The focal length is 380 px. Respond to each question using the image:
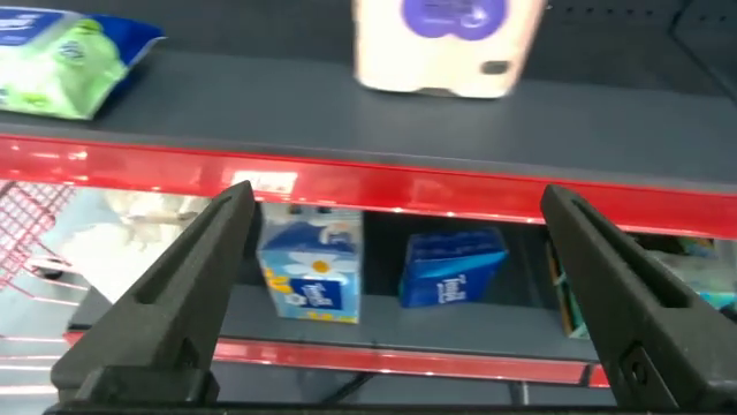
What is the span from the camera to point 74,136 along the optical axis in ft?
1.03

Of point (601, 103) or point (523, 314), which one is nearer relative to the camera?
point (601, 103)

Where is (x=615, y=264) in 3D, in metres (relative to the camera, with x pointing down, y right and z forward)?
(0.014, 0.059, 0.090)

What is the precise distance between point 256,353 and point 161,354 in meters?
0.62

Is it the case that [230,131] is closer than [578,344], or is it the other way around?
[230,131]

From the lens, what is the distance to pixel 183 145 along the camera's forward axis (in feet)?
1.03

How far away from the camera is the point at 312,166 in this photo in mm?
304

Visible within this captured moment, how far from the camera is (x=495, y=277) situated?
0.72 meters

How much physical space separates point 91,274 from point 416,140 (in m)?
0.55

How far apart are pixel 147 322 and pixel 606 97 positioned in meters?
0.43

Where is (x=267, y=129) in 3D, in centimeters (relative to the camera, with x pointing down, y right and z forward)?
(-6.7, -8.8, 32.6)

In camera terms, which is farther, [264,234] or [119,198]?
[119,198]

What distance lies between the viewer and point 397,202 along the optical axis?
31.0 cm

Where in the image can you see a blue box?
(449, 271)

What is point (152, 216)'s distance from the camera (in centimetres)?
61.4

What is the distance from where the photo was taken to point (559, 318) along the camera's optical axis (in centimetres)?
67.1

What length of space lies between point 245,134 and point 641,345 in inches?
11.99

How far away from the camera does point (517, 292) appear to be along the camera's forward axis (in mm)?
701
